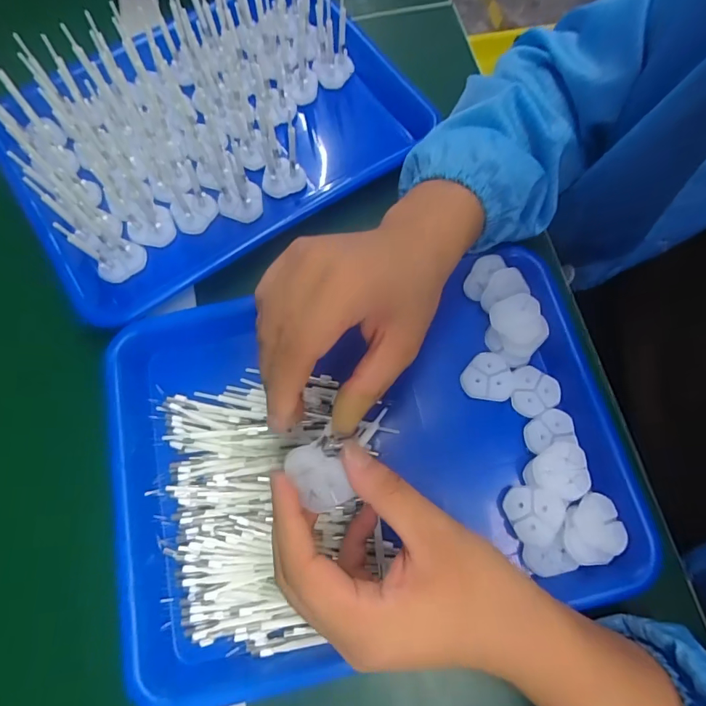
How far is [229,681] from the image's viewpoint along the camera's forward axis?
0.265 meters

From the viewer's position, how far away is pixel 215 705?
0.256 metres

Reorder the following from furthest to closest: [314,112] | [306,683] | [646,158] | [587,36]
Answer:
[314,112]
[587,36]
[646,158]
[306,683]

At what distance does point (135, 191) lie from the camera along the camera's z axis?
377mm

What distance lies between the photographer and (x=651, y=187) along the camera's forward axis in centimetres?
29.3

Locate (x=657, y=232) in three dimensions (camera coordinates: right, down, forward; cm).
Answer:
(18.7, -7.4, 27.7)

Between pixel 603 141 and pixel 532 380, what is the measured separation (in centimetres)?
18.2

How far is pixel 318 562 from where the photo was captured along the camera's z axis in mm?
208

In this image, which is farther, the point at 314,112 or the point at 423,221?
the point at 314,112

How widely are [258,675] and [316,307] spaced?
0.218m

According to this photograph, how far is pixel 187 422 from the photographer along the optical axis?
322 millimetres

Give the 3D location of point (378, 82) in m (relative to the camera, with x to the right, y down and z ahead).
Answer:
(0.025, -0.260, 0.435)

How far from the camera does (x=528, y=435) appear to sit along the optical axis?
321mm

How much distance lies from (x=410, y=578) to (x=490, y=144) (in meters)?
0.270

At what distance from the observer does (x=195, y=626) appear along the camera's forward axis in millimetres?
280

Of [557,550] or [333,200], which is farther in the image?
[333,200]

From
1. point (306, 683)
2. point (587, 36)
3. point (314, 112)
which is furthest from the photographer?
point (314, 112)

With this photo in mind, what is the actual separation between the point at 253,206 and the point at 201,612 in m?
0.300

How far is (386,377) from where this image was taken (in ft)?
0.801

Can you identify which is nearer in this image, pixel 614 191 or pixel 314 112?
pixel 614 191

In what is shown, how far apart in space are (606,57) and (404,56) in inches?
9.34

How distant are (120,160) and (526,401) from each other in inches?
14.82

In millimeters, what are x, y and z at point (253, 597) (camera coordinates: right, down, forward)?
(-61, 151, 279)
